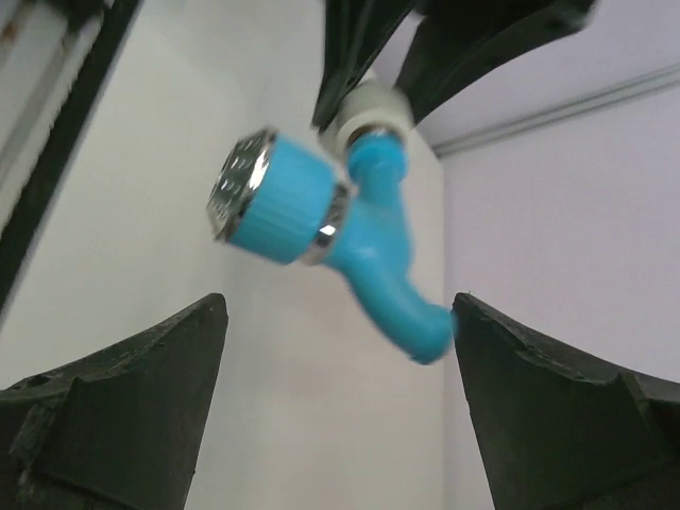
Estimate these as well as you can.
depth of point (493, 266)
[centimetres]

The camera is 83.7 centimetres from point (493, 266).

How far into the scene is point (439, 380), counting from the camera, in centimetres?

Maybe 77.9 centimetres.

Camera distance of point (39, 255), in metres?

That's 0.283 metres.

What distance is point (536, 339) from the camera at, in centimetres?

10.1 centimetres.

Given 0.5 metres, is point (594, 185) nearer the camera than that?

no

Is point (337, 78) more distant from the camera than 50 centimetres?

no

